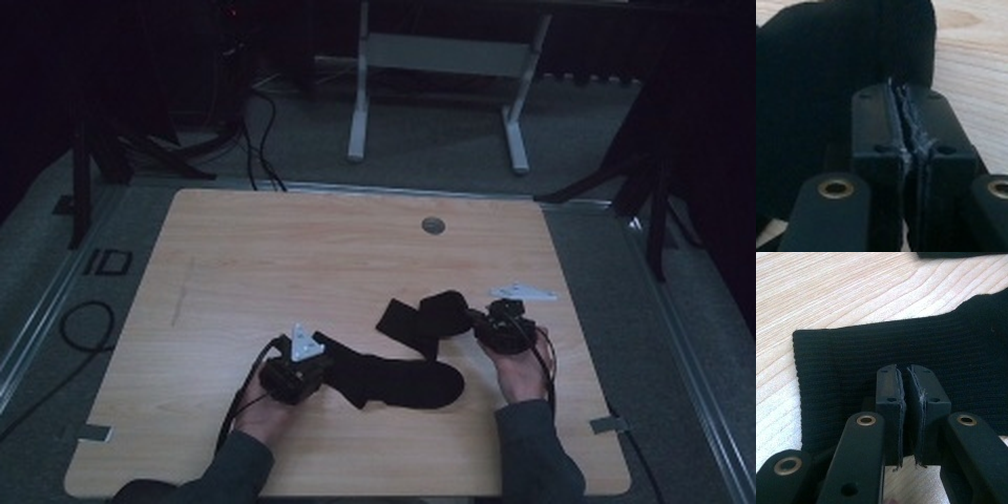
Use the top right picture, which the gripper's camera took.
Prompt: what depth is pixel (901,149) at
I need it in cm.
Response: around 8cm

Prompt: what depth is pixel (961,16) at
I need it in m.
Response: around 0.20m

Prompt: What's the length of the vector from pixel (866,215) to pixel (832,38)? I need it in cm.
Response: around 13cm

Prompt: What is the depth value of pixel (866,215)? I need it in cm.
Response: around 7cm

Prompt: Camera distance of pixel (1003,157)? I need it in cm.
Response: around 17cm

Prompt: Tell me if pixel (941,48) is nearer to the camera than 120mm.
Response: no

